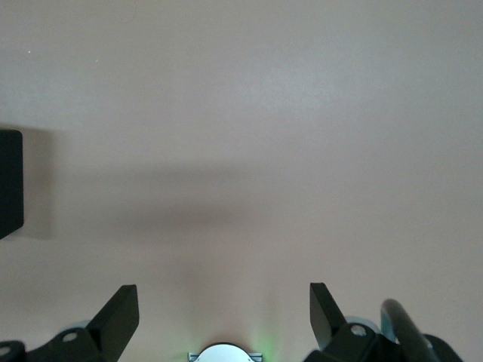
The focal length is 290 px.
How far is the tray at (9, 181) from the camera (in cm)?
63.6
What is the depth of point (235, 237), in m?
0.666
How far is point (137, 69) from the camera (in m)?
0.601
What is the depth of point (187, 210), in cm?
65.7
